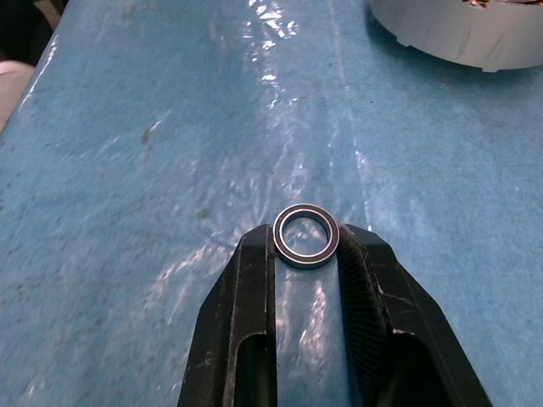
**Question:** Give me the range from the camera to the point at (370, 217).
**Answer:** 11 centimetres

**Question:** From where the camera stands, is the point at (78, 303) or the point at (476, 160) closer?
**Answer:** The point at (78, 303)

**Question:** Could you estimate how far the point at (310, 263) is from the camera?
**Answer:** 10 centimetres

